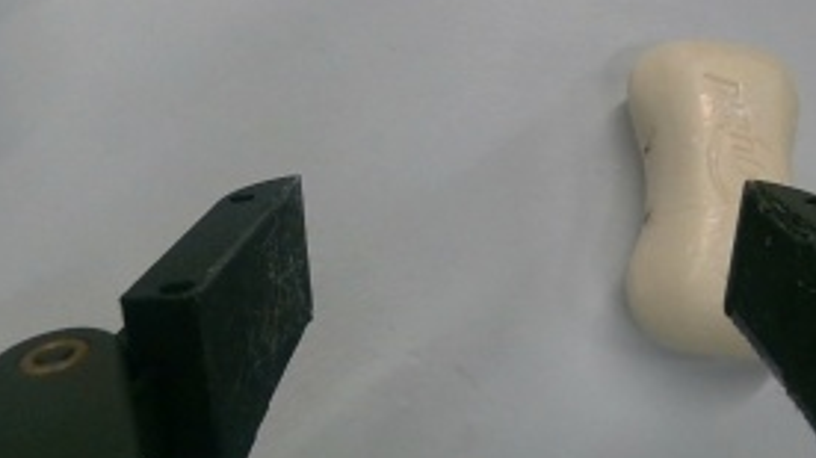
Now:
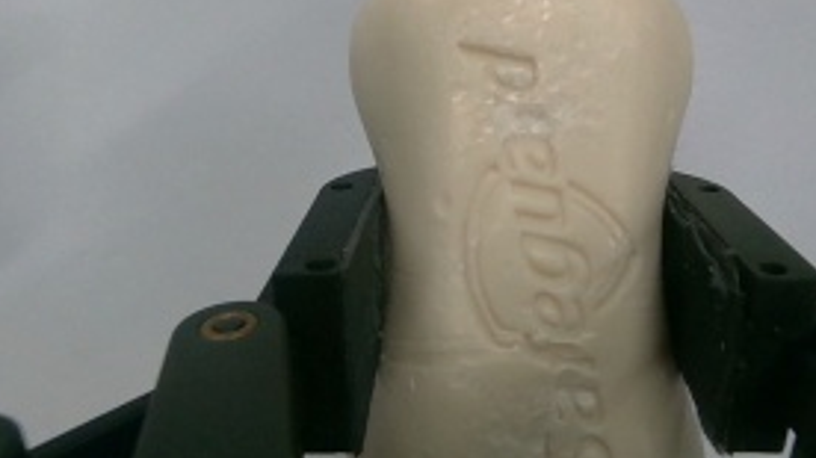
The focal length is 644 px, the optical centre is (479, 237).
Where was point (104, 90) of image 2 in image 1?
[105, 20]
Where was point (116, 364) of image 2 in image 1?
[94, 251]
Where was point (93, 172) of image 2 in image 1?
[88, 87]
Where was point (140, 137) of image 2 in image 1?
[133, 60]
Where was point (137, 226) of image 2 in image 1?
[124, 133]
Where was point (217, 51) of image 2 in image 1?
out of view
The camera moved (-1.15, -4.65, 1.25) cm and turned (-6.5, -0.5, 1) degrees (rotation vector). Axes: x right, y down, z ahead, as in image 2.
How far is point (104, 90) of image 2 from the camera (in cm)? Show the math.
Match in image 1: (105, 20)
Lens distortion: small
Without the rotation = (105, 20) rotated by (6.5, 0.5, -1) degrees = (91, -57)
Disparity in y = -57 - 90 = -147 px
Pixels from centre = -57 - 237 = -294 px
Depth = (focal length * move down - pixels from centre * move ahead) / disparity = (644 * (-4.65) - (-294) * 1.25) / (-147) = (-2994.6 - (-367.5)) / (-147) = -2627.1 / (-147) = 17.9 cm
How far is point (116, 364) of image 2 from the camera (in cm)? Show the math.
Match in image 1: (94, 251)
Lens distortion: small
Without the rotation = (94, 251) rotated by (6.5, 0.5, -1) degrees = (100, 185)
Disparity in y = 185 - 364 = -179 px
Pixels from centre = 185 - 237 = -52 px
Depth = (focal length * move down - pixels from centre * move ahead) / disparity = (644 * (-4.65) - (-52) * 1.25) / (-179) = (-2994.6 - (-65)) / (-179) = -2929.6 / (-179) = 16.4 cm
